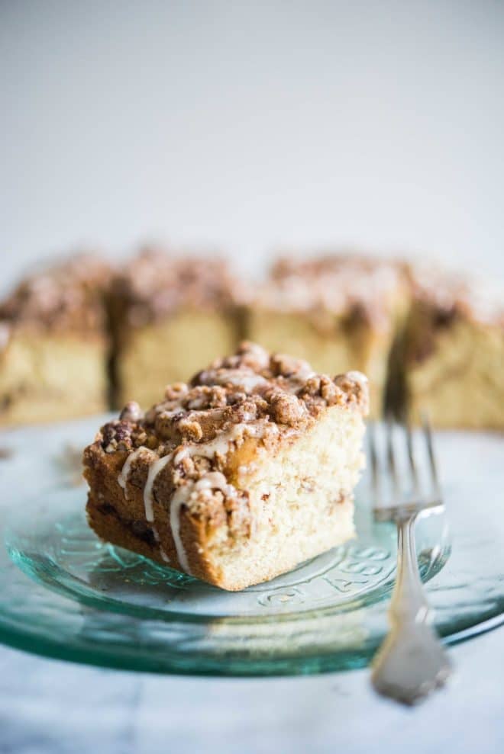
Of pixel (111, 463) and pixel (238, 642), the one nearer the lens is pixel (238, 642).
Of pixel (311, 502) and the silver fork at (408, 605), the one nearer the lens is the silver fork at (408, 605).
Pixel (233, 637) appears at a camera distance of 412 millimeters.
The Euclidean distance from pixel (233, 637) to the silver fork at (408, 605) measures 63 millimeters.
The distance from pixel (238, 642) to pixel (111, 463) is 107 millimeters.
